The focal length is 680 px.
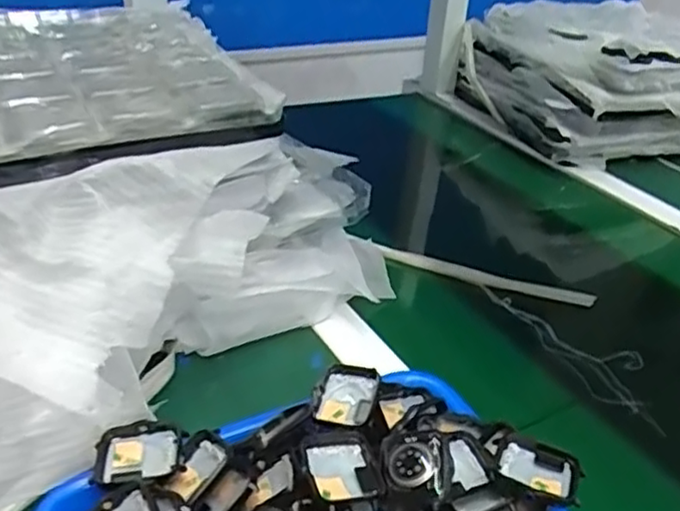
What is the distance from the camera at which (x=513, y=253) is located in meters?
0.93

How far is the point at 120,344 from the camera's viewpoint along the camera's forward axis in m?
0.37

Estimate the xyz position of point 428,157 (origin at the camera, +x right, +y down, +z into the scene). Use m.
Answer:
(0.140, -0.154, 1.064)

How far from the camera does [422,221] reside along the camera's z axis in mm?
1112

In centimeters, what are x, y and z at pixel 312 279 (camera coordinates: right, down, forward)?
(-2.0, 1.8, 50.5)

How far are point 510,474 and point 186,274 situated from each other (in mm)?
223

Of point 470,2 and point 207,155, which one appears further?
point 470,2

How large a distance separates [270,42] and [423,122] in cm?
67.1

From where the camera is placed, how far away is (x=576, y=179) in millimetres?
824

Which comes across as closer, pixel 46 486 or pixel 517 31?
pixel 46 486

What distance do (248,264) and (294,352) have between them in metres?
0.08

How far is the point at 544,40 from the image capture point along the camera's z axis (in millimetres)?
839

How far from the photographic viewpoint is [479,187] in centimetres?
95.7

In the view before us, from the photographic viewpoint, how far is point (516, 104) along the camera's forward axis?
0.87m

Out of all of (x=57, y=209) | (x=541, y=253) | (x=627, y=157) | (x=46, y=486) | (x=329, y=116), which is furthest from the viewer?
(x=329, y=116)

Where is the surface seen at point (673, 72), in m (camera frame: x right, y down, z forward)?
(0.397, -0.217, 0.790)

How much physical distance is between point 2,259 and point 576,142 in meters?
0.62

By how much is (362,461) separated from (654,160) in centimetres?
66.4

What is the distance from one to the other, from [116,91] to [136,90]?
14 millimetres

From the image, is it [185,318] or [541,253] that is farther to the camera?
[541,253]

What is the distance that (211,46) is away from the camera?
578 millimetres

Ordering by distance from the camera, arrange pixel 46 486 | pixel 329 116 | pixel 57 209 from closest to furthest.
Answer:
pixel 46 486
pixel 57 209
pixel 329 116

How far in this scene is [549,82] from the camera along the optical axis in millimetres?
809
